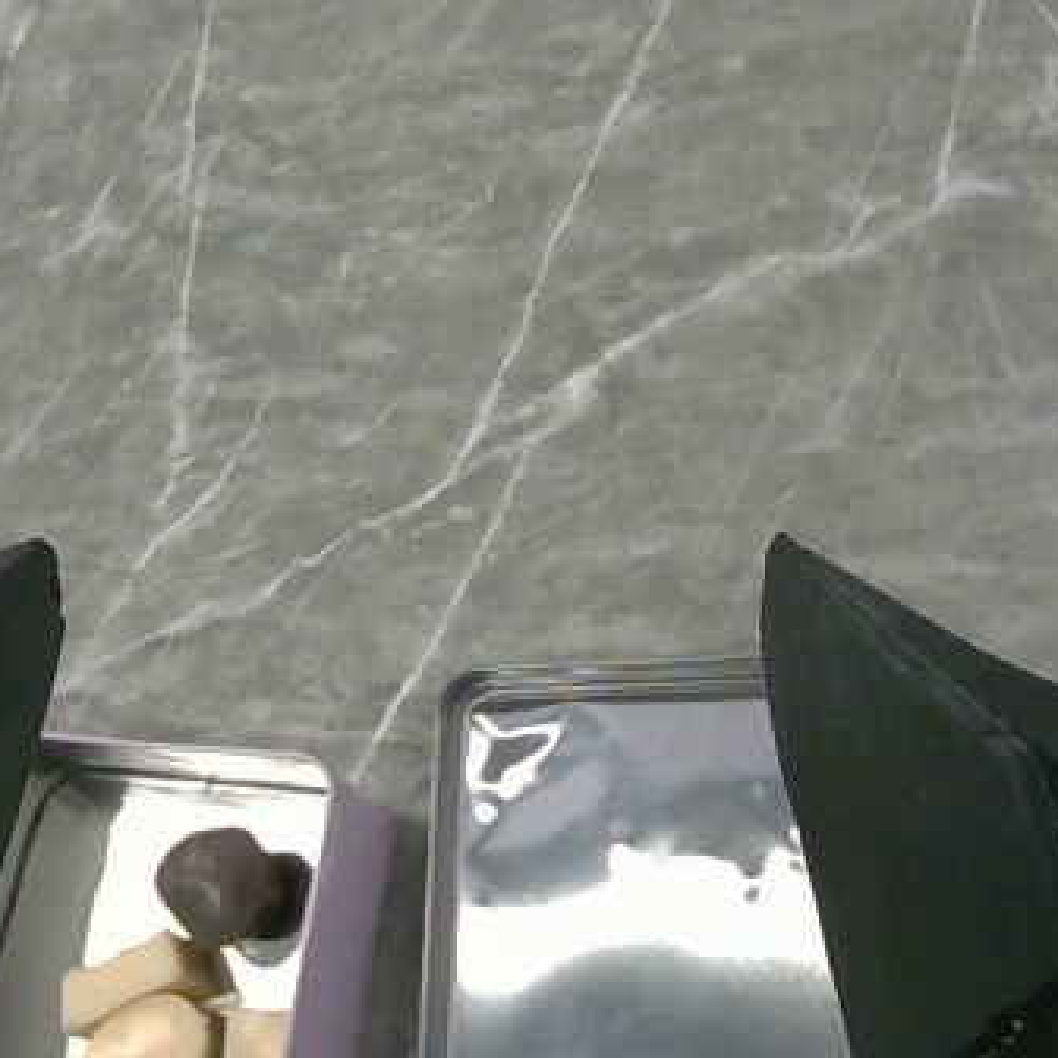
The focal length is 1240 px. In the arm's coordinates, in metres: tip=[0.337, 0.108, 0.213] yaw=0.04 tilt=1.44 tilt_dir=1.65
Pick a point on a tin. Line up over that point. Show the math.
Tin: at (347, 930)
Going straight down, the gripper lands at: (668, 903)
Error right in the image ≈ -0.074 m
Error up in the image ≈ -0.009 m
Image right, in the arm's axes = (cos(yaw), sin(yaw)) = (cos(0.04), sin(0.04)) = (0.999, 0.040)
Image up, in the arm's axes = (-sin(yaw), cos(yaw)) = (-0.040, 0.999)
Move = error right × image right + error up × image up = -0.074 × (0.999, 0.040) + (-0.009) × (-0.040, 0.999) = (-0.074, -0.012) m
Goal = tip + move = (0.337, 0.108) + (-0.074, -0.012) = (0.263, 0.096) m
Distance to move = √((-0.074)² + (-0.012)²) = 0.075 m
Lined up already (within 0.02 m)? 0.075 ≥ 0.02, so no
